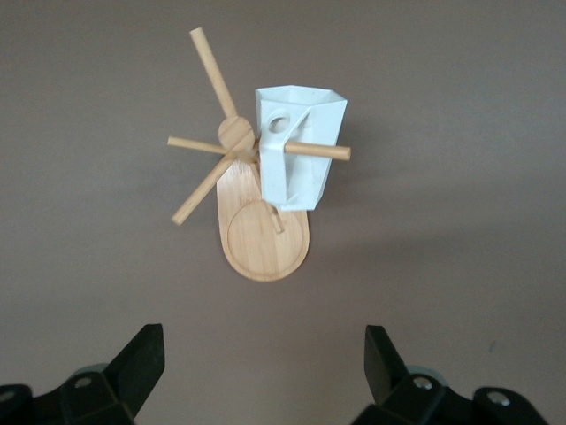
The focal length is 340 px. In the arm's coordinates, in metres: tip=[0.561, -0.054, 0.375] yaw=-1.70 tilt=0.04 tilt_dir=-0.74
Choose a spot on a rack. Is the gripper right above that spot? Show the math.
Rack: at (266, 248)
Where the gripper would land: (273, 244)
Error right in the picture ≈ -0.010 m
Error up in the picture ≈ -0.006 m
Picture right, in the arm's axes = (cos(yaw), sin(yaw)) = (cos(-1.70), sin(-1.70)) = (-0.129, -0.992)
Picture up, in the arm's axes = (-sin(yaw), cos(yaw)) = (0.992, -0.129)
Move = error right · picture right + error up · picture up = -0.010 · (-0.129, -0.992) + (-0.006) · (0.992, -0.129) = (-0.005, 0.011) m
New position = tip + move = (0.561, -0.054) + (-0.005, 0.011) = (0.556, -0.043) m
Distance to move = √((-0.005)² + 0.011²) = 0.012 m
Lined up (within 0.02 m)? 0.012 < 0.02, so yes
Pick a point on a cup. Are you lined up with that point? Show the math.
Cup: at (301, 173)
Where the gripper would land: (273, 244)
Error right in the picture ≈ 0.028 m
Error up in the picture ≈ 0.091 m
Picture right, in the arm's axes = (cos(yaw), sin(yaw)) = (cos(-1.70), sin(-1.70)) = (-0.129, -0.992)
Picture up, in the arm's axes = (-sin(yaw), cos(yaw)) = (0.992, -0.129)
Move = error right · picture right + error up · picture up = 0.028 · (-0.129, -0.992) + 0.091 · (0.992, -0.129) = (0.087, -0.040) m
New position = tip + move = (0.561, -0.054) + (0.087, -0.040) = (0.648, -0.094) m
Distance to move = √(0.087² + (-0.040)²) = 0.096 m
Lined up (within 0.02 m)? 0.096 ≥ 0.02, so no
